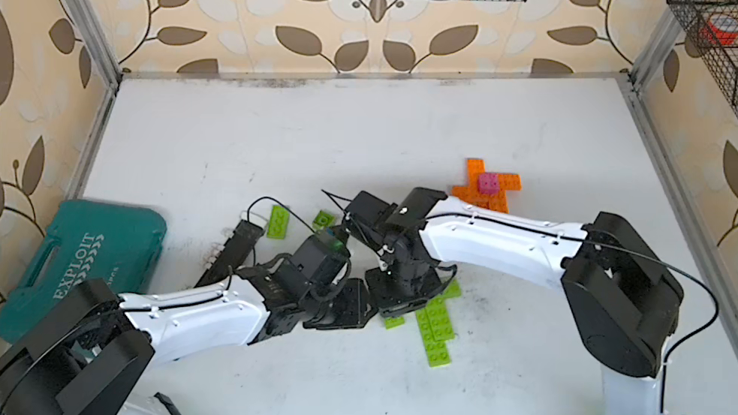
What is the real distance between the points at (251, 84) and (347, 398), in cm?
67.0
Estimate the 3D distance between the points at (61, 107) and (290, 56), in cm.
47.3
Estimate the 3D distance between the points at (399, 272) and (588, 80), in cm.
73.7
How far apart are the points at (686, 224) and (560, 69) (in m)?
0.412
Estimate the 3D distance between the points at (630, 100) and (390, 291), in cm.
76.8
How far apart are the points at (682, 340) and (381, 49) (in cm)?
82.3
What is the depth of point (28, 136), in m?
0.974
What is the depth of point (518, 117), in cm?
114.1
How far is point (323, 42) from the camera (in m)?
1.193
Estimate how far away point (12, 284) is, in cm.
89.2
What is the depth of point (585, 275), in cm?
48.5
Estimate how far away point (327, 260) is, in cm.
69.3
